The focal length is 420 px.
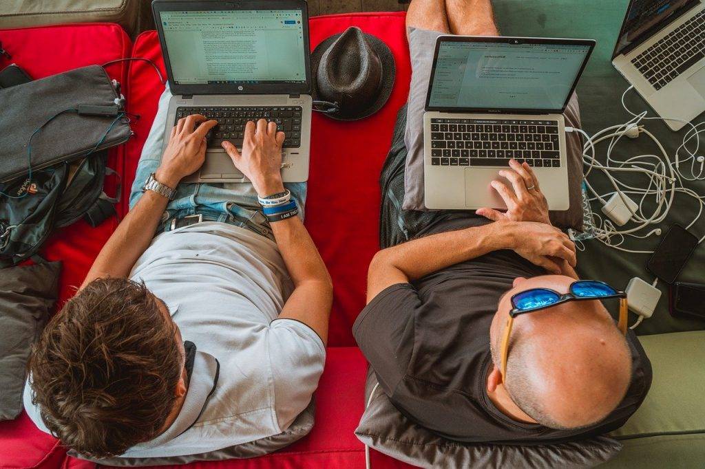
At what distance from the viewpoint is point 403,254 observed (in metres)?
1.23

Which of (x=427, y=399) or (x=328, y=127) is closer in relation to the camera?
(x=427, y=399)

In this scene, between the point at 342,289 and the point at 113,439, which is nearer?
the point at 113,439

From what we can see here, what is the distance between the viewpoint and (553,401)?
76cm

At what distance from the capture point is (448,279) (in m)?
1.20

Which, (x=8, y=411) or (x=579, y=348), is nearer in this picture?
(x=579, y=348)

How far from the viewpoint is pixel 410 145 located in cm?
138

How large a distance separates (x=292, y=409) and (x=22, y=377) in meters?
0.86

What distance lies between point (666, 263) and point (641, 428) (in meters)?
0.66

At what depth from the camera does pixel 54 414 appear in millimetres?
777

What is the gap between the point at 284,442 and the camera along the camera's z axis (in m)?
1.03

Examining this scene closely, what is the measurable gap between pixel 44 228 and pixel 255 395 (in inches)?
38.4

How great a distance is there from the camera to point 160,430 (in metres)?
0.85

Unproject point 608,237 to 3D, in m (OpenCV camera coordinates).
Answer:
(0.88, 0.01, 1.45)

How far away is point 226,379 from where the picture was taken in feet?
3.15

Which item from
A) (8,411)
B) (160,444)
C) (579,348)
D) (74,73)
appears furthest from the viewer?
(74,73)

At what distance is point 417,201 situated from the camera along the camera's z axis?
133cm

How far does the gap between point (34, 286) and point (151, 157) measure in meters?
0.55

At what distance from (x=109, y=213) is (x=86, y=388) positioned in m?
0.89

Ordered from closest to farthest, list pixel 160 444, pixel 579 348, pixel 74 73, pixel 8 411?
pixel 579 348 < pixel 160 444 < pixel 8 411 < pixel 74 73

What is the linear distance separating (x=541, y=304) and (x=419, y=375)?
1.07 ft

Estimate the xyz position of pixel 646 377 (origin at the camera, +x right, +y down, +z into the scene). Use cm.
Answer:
(68, 33, 97)

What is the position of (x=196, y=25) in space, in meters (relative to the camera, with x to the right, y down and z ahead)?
(-0.47, -0.63, 1.27)
